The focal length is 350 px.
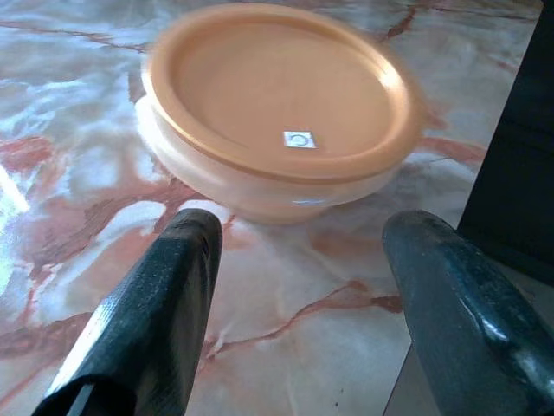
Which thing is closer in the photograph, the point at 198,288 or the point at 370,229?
the point at 198,288

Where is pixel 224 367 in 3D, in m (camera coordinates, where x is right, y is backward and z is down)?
(-0.021, -0.134, 0.061)

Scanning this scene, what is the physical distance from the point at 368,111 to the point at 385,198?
5.7 centimetres

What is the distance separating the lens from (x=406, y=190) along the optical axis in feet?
0.704

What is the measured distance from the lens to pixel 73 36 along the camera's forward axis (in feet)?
1.164

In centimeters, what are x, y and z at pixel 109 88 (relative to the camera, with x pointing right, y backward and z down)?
(-14.0, -28.4, -9.8)

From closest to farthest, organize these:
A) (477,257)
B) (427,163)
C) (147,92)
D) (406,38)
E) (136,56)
1. (477,257)
2. (147,92)
3. (427,163)
4. (136,56)
5. (406,38)

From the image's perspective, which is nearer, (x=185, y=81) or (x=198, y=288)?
(x=198, y=288)

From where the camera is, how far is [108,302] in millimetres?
63

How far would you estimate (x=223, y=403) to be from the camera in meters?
0.125

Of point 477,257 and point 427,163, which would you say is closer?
point 477,257

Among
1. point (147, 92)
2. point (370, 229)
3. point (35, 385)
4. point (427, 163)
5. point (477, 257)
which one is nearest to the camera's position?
point (477, 257)

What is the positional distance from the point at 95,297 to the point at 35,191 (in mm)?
88

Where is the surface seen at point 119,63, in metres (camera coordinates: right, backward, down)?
(-0.147, -0.318, -0.132)

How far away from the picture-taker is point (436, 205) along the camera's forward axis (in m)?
0.206

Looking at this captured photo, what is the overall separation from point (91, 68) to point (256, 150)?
256 mm

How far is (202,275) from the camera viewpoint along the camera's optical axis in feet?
0.268

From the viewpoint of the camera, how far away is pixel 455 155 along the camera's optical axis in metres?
0.245

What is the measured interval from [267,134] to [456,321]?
0.363 feet

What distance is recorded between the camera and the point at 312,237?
0.600ft

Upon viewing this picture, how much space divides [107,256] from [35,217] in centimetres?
5.2

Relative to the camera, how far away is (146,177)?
0.692ft

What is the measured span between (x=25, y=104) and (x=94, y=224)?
0.153m
